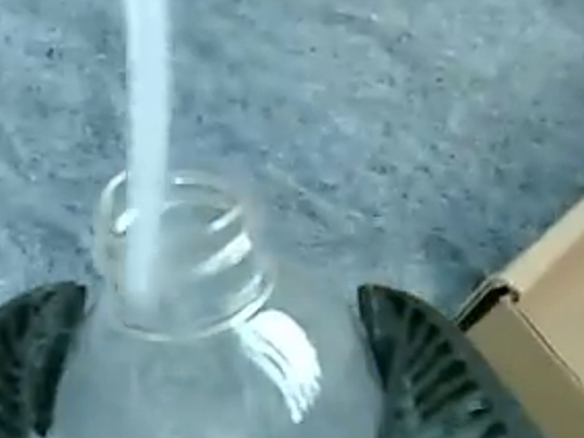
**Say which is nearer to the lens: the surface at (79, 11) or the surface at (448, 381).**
The surface at (448, 381) is nearer.

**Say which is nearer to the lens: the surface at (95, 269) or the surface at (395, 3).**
The surface at (95, 269) is nearer.

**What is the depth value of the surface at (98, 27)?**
Close to 23.6 centimetres.

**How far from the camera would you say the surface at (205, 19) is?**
It's roughly 24.2 centimetres from the lens.

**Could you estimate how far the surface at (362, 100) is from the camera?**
24.1 centimetres.

